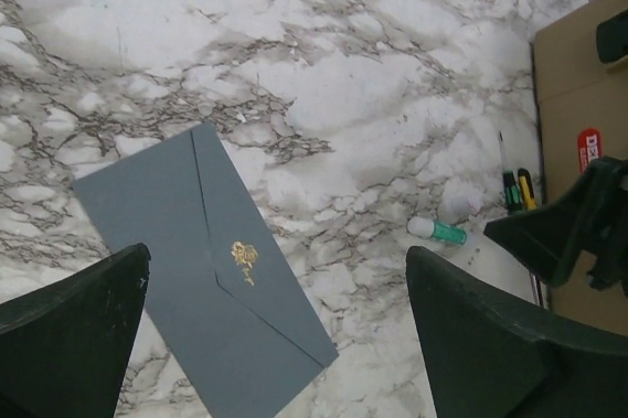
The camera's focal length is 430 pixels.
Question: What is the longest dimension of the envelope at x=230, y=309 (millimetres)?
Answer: Probably 220 millimetres.

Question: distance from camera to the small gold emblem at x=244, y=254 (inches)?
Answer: Roughly 13.2 inches.

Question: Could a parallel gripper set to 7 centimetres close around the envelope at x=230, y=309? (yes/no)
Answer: no

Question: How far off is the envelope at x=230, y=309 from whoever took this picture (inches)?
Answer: About 12.8 inches.

